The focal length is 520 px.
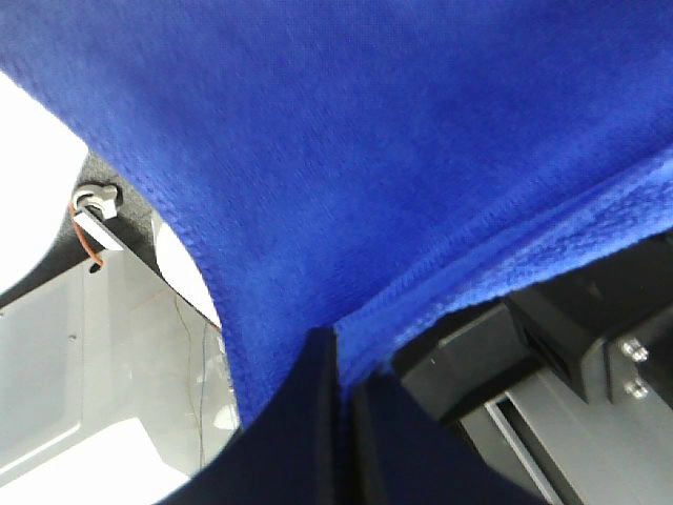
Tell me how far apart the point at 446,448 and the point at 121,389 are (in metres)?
0.675

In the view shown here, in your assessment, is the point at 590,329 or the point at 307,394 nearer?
the point at 307,394

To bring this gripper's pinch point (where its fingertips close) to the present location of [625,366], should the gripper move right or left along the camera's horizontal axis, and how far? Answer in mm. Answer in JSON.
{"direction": "right", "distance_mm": 120}

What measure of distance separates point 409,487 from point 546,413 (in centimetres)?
29.2

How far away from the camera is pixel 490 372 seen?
1.049ft

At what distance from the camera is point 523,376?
32.3cm

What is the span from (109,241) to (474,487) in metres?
0.888

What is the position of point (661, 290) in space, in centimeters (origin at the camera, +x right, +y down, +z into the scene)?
(12.9, 2.4, 20.7)

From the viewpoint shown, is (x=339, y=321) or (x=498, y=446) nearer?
(x=339, y=321)

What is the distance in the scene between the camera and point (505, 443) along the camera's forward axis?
33.8 cm

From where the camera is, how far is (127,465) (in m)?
0.661

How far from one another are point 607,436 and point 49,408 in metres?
0.642

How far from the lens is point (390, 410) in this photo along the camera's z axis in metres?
0.082

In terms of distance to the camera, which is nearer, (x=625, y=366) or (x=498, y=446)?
(x=625, y=366)

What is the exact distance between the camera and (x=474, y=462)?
0.068 m

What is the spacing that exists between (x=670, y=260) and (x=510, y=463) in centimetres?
18.1

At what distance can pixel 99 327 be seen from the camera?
0.745 meters

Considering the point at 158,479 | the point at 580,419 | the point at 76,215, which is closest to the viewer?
the point at 580,419

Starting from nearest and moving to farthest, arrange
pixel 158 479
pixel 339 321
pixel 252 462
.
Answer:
pixel 252 462 → pixel 339 321 → pixel 158 479

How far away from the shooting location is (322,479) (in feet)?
0.208

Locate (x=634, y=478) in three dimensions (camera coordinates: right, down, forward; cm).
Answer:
(15.9, 13.2, 27.8)

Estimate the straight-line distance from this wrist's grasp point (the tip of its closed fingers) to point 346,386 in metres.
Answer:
0.028

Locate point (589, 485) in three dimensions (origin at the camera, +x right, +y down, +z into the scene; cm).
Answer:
(13.9, 14.0, 28.6)

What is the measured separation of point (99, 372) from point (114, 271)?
192mm

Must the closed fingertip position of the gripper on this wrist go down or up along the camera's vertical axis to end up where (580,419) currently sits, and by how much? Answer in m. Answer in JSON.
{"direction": "down", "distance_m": 0.079}

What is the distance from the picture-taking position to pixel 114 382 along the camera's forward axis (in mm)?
670

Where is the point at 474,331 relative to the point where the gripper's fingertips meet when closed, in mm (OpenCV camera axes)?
(77, 25, 166)
